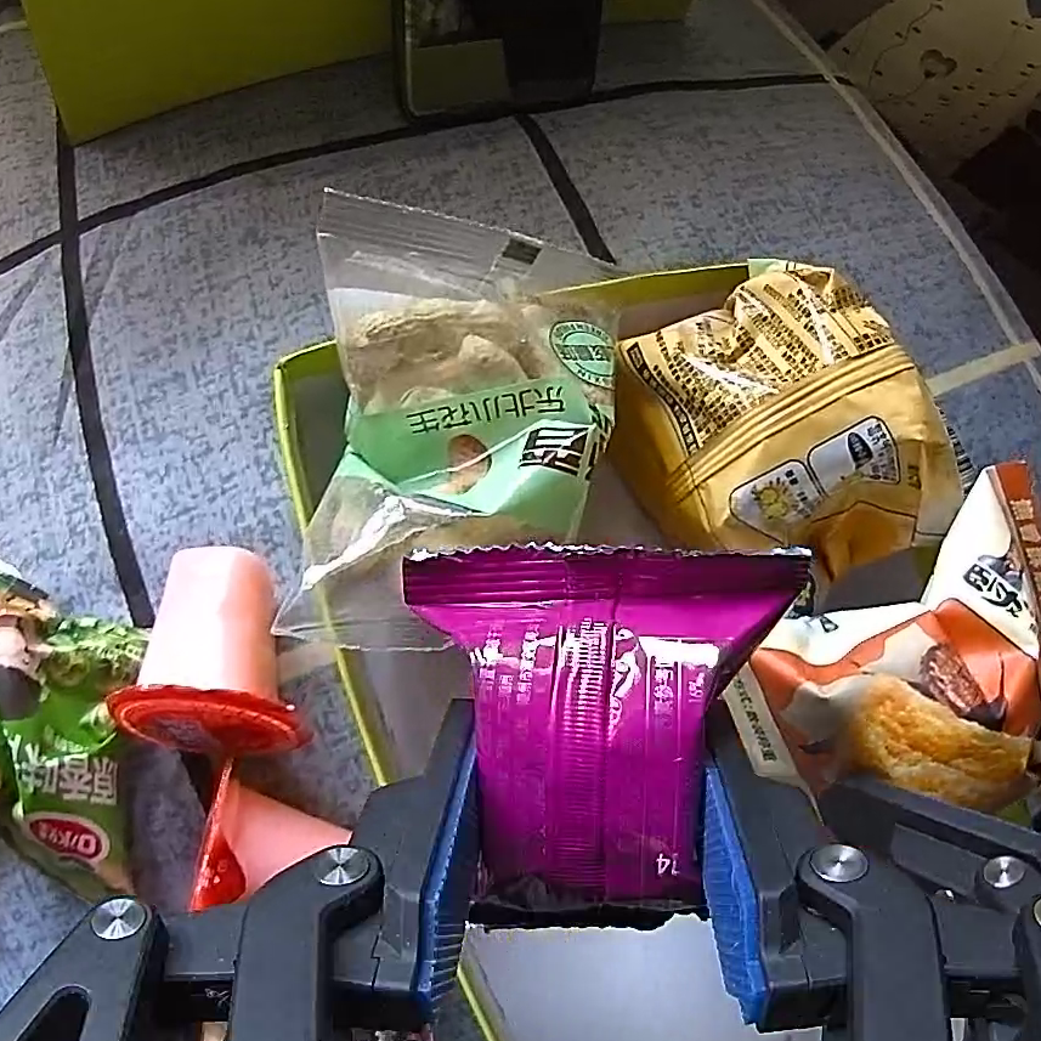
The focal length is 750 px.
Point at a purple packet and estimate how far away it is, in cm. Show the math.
Location: (600, 652)
Edges: (606, 548), (606, 901)
Size in the image = 901 - 548 = 353 px
Real size ~ 5.3 cm
Depth = focal length * real size / size in the image = 750 * 5.3 / 353 = 11.3 cm
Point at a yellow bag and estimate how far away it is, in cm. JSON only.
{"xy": [776, 417], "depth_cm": 15.7}
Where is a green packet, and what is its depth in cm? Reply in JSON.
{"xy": [34, 674], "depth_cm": 13.6}
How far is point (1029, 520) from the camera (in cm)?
14.8
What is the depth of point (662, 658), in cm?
10.4
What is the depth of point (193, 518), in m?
0.18
